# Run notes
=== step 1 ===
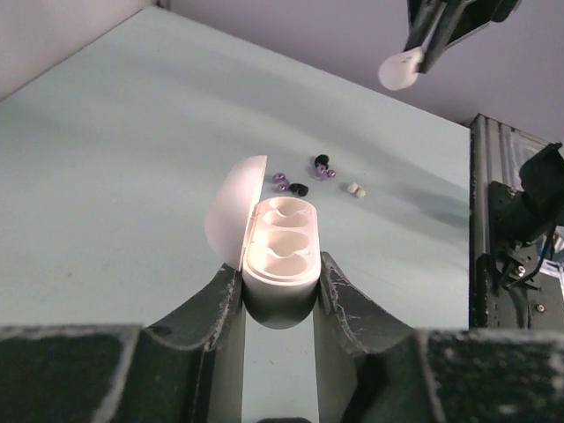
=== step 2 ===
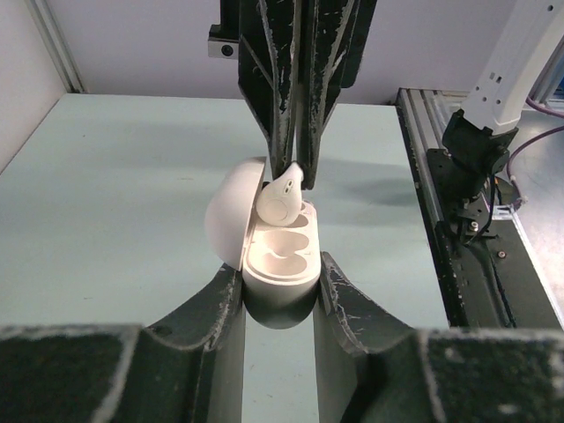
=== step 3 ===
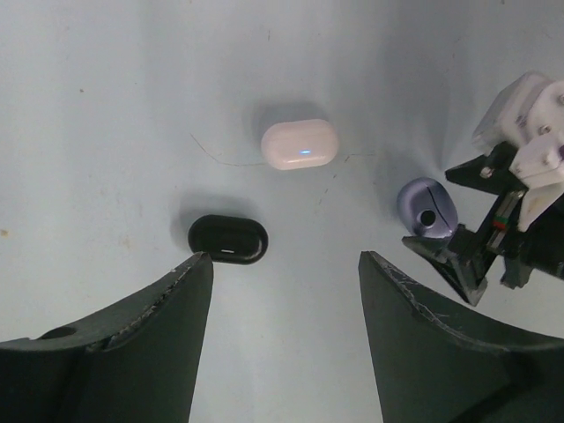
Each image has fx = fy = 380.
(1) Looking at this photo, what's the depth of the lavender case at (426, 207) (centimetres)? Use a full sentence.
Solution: In this image, the depth of the lavender case at (426, 207) is roughly 33.0 centimeters.
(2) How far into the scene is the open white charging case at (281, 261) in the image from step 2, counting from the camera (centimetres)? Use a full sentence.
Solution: The open white charging case at (281, 261) in the image from step 2 lies at roughly 11.4 centimeters from the camera.
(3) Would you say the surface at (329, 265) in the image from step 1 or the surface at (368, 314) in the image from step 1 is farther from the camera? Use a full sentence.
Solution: Of the surface at (329, 265) in the image from step 1 and the surface at (368, 314) in the image from step 1, the camera is farther from the surface at (329, 265) in the image from step 1.
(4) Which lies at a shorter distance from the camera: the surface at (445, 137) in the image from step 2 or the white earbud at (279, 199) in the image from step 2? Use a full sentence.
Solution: Comparing the surface at (445, 137) in the image from step 2 with the white earbud at (279, 199) in the image from step 2, the nearer to the camera is the white earbud at (279, 199) in the image from step 2.
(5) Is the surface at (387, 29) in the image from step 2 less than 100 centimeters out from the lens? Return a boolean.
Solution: true
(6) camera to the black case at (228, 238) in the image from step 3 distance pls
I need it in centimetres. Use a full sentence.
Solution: Looking through the camera, the black case at (228, 238) in the image from step 3 is about 31.6 centimeters away.
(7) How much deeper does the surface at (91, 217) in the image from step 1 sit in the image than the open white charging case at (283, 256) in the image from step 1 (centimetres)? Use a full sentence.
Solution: Depth-wise, the surface at (91, 217) in the image from step 1 exceeds the open white charging case at (283, 256) in the image from step 1 by 33.8 centimeters.
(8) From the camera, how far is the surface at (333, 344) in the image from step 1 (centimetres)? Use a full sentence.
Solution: Measured from the camera, the surface at (333, 344) in the image from step 1 is 7.7 centimeters away.
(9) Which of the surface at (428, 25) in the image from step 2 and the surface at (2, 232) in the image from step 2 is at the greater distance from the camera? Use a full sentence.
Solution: Depth comparison of the surface at (428, 25) in the image from step 2 and the surface at (2, 232) in the image from step 2: the farther is the surface at (428, 25) in the image from step 2.
